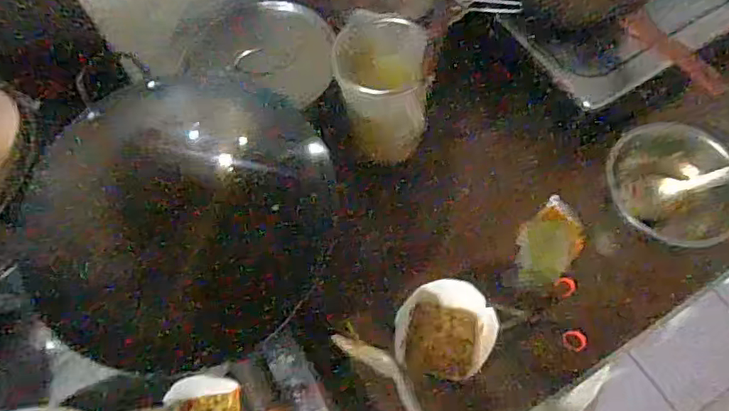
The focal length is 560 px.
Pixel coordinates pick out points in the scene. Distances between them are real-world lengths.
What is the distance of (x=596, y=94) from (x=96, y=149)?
29.10 inches

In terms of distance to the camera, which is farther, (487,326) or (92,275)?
(487,326)

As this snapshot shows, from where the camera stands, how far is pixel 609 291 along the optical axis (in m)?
0.845

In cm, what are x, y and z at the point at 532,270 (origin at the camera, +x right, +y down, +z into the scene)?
(26.6, 10.3, 88.5)

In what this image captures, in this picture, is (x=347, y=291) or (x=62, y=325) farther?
(x=347, y=291)

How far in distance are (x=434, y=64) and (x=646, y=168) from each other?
376mm

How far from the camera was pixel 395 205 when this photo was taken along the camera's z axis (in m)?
0.900

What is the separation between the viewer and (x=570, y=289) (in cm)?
86.4

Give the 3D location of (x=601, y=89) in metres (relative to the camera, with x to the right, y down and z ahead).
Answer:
(0.374, -0.182, 0.883)

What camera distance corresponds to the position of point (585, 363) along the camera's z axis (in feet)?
2.701

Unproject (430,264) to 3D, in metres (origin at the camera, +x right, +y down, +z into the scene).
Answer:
(0.105, 0.094, 0.891)

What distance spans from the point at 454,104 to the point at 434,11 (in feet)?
0.500

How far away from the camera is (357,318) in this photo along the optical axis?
2.726 ft

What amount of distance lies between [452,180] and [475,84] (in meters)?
0.165

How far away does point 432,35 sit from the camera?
0.922 meters

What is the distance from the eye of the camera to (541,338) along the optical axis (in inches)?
33.28

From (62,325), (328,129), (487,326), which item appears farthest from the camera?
(328,129)

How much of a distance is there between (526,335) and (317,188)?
388 mm

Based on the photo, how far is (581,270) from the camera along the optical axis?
2.849 ft

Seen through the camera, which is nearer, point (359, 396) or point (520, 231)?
point (359, 396)

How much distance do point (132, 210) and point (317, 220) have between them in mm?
259

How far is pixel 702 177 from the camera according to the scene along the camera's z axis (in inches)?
34.86

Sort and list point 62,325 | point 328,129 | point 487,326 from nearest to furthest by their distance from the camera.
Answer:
point 62,325
point 487,326
point 328,129
